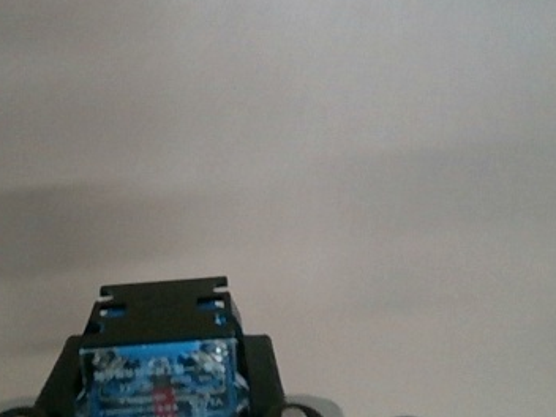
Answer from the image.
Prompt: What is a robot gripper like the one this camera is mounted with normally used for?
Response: It is used for picking up and holding objects.

Prompt: Camera-wise, pixel (319, 354) or pixel (70, 231), which is closer?
Response: pixel (70, 231)

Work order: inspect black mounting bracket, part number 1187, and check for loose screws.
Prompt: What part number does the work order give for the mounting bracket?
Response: The work order gives part number 1187.

Prompt: Compute the depth of the point at (160, 395) in camera coordinates. [metres] Leave out the unit.
Response: 0.133

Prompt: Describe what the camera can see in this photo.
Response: Most of the view is a plain, pale grey surface with soft shadows across it. At the lower left is a black bracket around a shiny, see-through blue part with a small red patch, which looks like part of the robot itself.

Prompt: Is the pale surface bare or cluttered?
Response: Mostly bare

